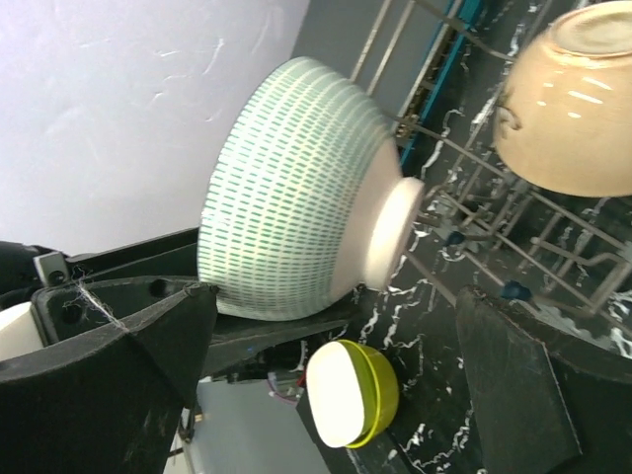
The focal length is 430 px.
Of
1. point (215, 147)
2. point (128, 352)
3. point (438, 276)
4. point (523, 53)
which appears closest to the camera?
point (128, 352)

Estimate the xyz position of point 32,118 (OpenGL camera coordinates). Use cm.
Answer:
(-38.1, 15.9, -61.2)

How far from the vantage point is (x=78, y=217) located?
709 mm

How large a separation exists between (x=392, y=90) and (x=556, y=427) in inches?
17.24

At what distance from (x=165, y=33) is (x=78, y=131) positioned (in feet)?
0.616

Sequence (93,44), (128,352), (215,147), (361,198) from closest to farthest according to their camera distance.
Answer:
(128,352) → (361,198) → (93,44) → (215,147)

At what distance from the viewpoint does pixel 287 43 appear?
68.9 centimetres

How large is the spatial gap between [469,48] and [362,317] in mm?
330

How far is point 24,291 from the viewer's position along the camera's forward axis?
234mm

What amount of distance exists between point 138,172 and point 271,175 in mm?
637

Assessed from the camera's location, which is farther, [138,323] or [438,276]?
[438,276]

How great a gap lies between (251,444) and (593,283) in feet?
2.069

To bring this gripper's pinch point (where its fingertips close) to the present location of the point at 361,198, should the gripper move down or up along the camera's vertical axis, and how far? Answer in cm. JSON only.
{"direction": "up", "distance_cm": 3.2}

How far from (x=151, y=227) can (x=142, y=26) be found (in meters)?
0.320

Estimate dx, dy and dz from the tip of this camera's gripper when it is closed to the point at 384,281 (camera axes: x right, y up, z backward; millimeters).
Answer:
(21, 1, -18)

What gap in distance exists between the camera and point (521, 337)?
89 mm

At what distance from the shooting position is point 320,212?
0.139 metres

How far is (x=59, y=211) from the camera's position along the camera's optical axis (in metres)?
0.692

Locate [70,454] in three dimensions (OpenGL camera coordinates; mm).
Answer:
(-42, -37, -76)

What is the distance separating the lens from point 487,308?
111 millimetres

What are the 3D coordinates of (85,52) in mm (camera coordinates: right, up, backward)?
(-303, 244, -594)

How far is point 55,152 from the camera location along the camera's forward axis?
64.5 centimetres

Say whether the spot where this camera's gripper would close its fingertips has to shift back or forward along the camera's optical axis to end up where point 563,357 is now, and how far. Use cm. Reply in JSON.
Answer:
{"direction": "back", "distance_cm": 7.3}

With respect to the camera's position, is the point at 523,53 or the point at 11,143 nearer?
the point at 523,53

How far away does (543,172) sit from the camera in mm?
224

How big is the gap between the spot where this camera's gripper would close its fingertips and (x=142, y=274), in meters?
0.101

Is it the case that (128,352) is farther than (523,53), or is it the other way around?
(523,53)
